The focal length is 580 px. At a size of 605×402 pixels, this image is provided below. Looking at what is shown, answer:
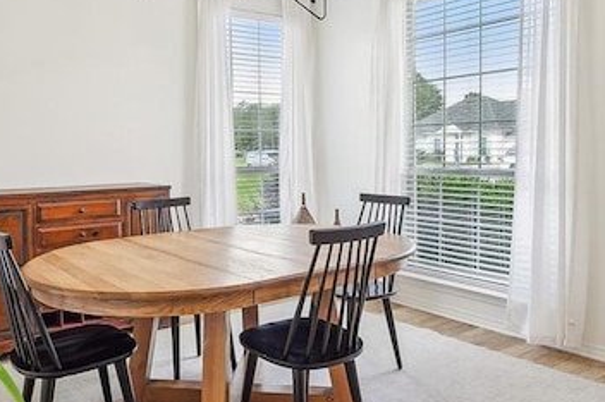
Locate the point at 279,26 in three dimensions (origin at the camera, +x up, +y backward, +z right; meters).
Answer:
(1.47, -4.81, -0.20)

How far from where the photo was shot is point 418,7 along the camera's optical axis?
168 inches

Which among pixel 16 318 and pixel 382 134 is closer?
pixel 16 318

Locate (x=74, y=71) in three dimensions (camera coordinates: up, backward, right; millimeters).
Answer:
(889, -3807, -1560)

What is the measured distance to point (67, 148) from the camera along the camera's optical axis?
150 inches

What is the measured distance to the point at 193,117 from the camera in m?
4.36

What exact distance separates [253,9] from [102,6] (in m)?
1.26

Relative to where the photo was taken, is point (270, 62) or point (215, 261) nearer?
point (215, 261)

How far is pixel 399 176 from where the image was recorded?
438 cm

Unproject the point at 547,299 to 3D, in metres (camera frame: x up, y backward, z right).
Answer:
(-0.56, -3.48, 1.39)

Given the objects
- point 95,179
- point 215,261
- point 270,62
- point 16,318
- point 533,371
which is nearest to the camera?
point 16,318

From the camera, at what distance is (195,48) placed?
4351 mm

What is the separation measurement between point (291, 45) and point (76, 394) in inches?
126

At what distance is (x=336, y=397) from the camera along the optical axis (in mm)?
2616

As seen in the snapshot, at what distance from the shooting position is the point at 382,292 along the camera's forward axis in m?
3.11

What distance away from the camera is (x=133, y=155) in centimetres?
412

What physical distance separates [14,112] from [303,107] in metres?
2.30

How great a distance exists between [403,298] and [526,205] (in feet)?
4.32

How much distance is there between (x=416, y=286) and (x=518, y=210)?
1.09 meters

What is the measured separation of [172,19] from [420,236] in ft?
8.05

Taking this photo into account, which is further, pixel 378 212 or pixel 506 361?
pixel 378 212

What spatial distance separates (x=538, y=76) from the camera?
136 inches

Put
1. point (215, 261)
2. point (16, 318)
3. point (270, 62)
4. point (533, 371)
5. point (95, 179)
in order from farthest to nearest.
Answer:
point (270, 62) > point (95, 179) > point (533, 371) > point (215, 261) > point (16, 318)
